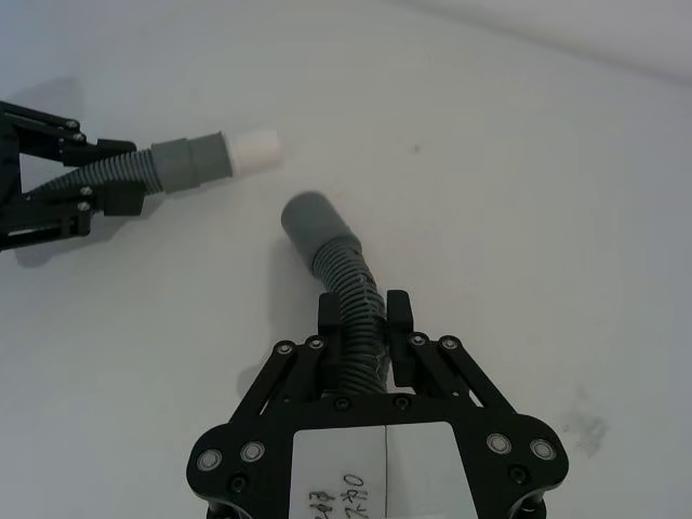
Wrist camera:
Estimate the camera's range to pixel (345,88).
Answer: 238mm.
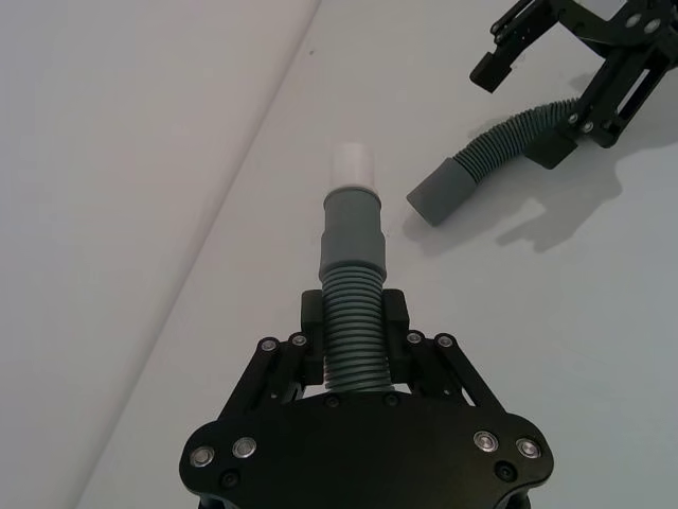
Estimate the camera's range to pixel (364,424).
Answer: 95mm.
